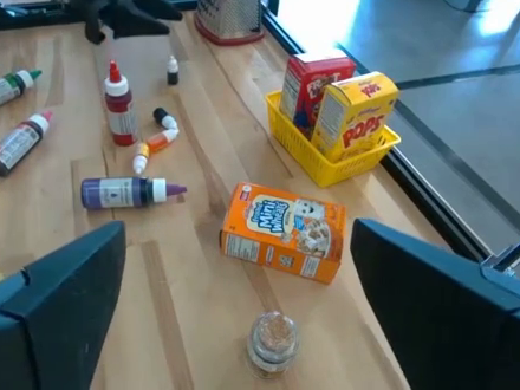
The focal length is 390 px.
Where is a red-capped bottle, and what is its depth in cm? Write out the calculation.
Position in the image: (123, 124)
Edges: (112, 60), (126, 144)
Size in the image = √((126 − 112)² + (144 − 60)²) = 85 px
True size ≈ 11.5 cm
Distance from the camera = focal length × true size / size in the image = 390 × 11.5 / 85 = 52.8 cm
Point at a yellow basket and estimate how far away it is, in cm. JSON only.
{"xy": [325, 171], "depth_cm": 46.3}
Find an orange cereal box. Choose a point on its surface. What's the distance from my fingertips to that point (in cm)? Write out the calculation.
Where the fingertips would meet: pixel (248, 239), depth ≈ 10.9 cm
Orange cereal box: pixel (283, 232), depth ≈ 38.9 cm
Ahead = object depth − fingertip depth = 38.9 − 10.9 = 28.0 cm
Right of the fingertips ≈ 6.2 cm
Down from the fingertips ≈ 4.1 cm
Total distance = √(ahead² + right² + down²) = √(28.0² + 6.2² + 4.1²) = 29.0 cm
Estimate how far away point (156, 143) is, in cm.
51.9
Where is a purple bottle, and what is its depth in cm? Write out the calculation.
Position in the image: (110, 193)
Edges: (81, 194), (185, 190)
Size in the image = √((185 − 81)² + (194 − 190)²) = 104 px
True size ≈ 11.8 cm
Distance from the camera = focal length × true size / size in the image = 390 × 11.8 / 104 = 44.2 cm
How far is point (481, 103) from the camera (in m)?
2.09
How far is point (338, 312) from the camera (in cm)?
37.7
